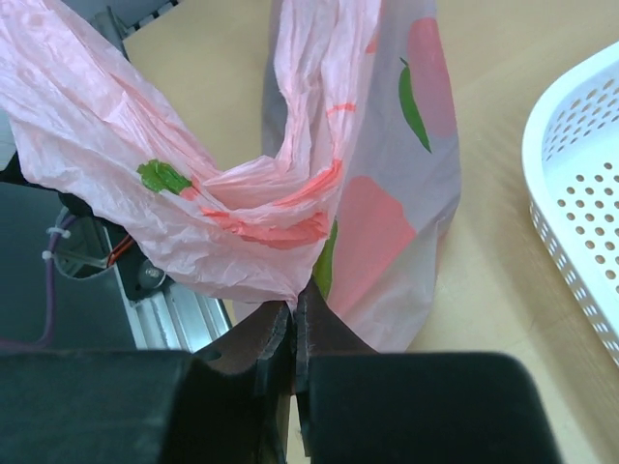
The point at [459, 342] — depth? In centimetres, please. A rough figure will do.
27 centimetres.
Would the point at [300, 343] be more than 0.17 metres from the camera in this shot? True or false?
False.
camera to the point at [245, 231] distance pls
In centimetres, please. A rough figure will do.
12 centimetres.
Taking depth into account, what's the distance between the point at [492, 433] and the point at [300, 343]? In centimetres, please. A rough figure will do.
6 centimetres.
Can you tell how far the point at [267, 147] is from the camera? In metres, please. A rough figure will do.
0.37 metres.
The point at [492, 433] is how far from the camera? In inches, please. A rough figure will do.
1 inch.
